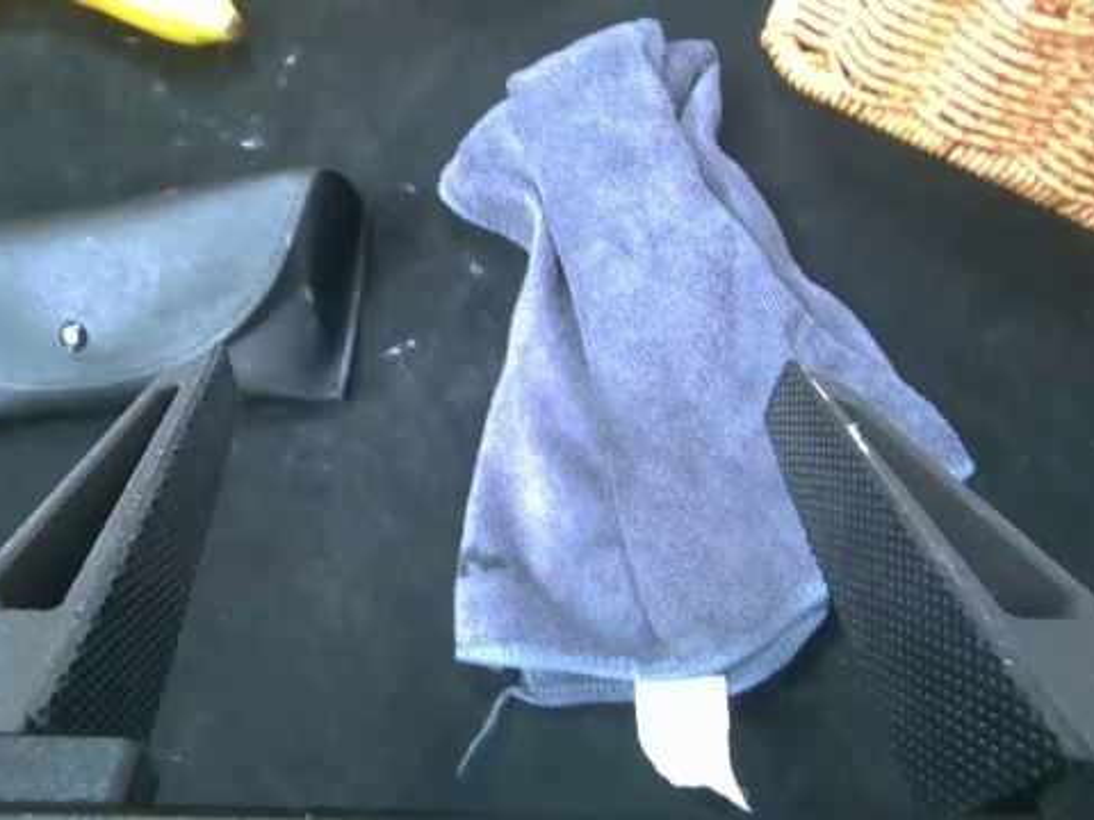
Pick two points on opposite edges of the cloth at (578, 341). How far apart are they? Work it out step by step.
Real size: about 17.2 cm
Edges: (458, 150), (780, 663)
Apparent size = sqrt((780 - 458)^2 + (663 - 150)^2) = 606 px
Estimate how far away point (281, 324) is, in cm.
23.0
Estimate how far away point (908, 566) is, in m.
0.087
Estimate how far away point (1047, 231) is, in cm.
20.8
